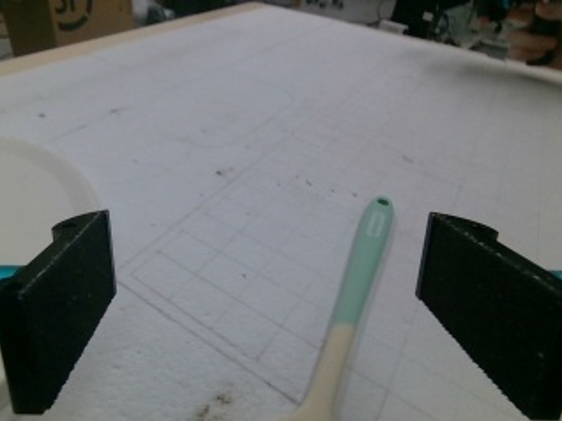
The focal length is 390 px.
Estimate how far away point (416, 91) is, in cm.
41.2
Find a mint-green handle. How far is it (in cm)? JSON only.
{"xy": [375, 225], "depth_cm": 22.4}
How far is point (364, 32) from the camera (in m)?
0.596
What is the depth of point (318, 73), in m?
0.429
